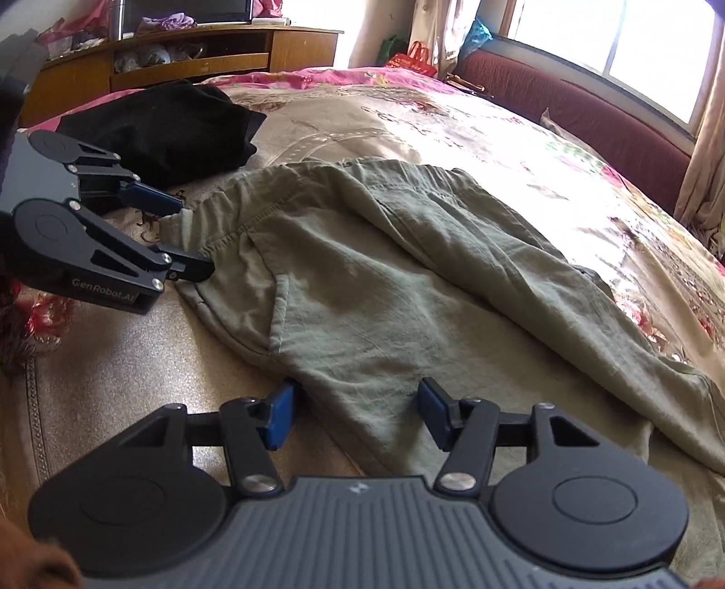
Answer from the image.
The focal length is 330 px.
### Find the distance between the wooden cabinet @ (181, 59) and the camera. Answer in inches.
34.0 inches.

